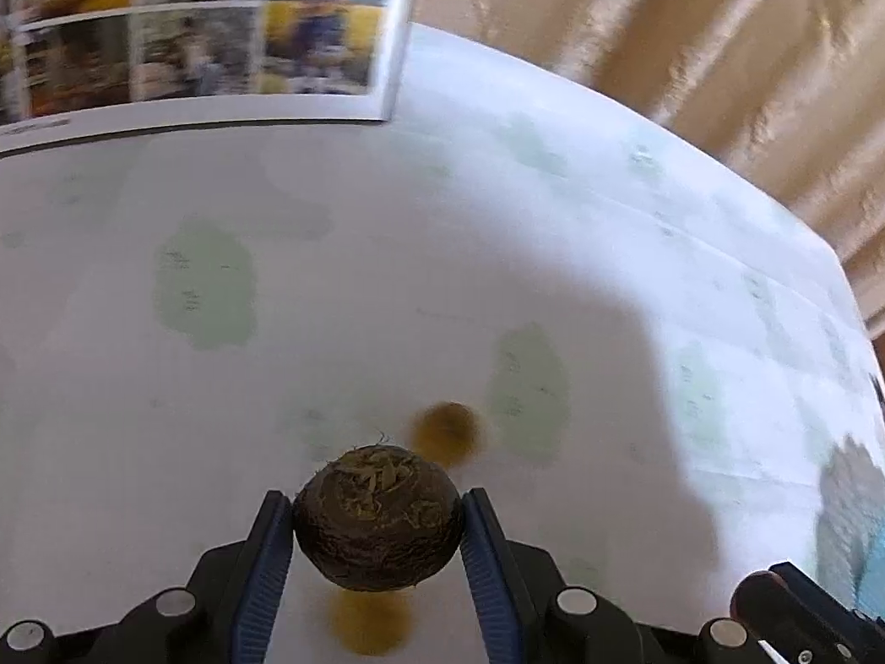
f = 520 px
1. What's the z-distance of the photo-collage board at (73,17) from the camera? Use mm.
182 mm
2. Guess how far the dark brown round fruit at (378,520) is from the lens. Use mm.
107 mm
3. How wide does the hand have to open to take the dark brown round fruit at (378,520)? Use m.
0.036 m
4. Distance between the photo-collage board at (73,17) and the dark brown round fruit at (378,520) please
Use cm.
26.9 cm
